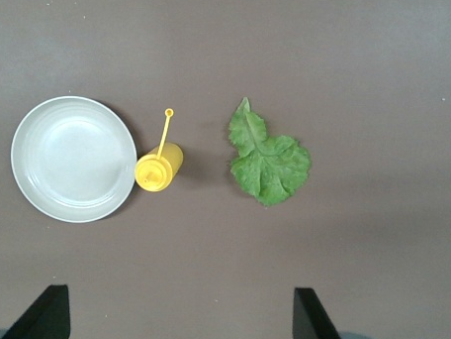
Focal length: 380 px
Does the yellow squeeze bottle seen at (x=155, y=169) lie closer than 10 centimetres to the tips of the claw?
nope

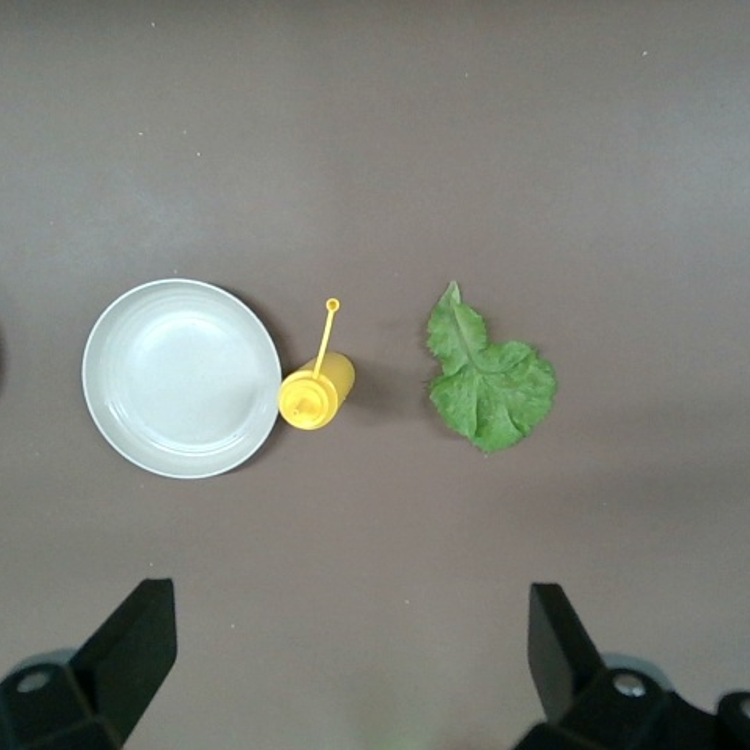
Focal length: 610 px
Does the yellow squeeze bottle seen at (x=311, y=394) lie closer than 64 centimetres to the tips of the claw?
yep

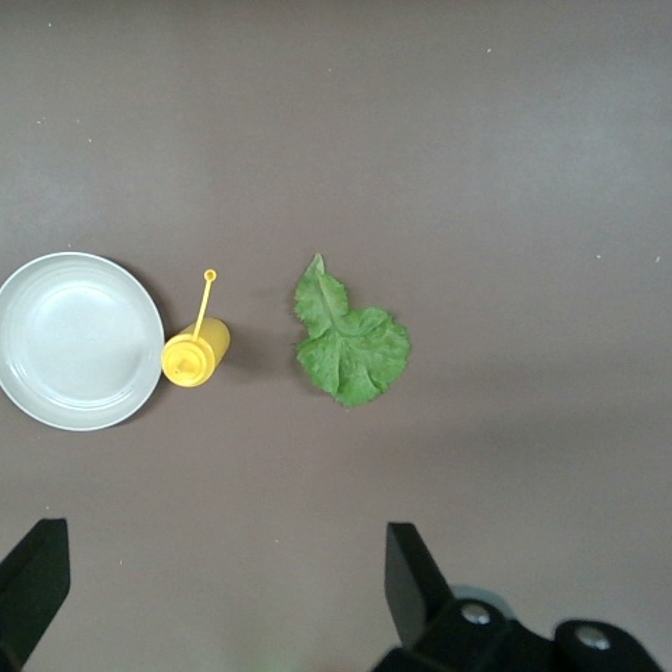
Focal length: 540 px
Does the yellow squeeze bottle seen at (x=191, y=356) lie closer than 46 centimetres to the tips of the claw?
yep

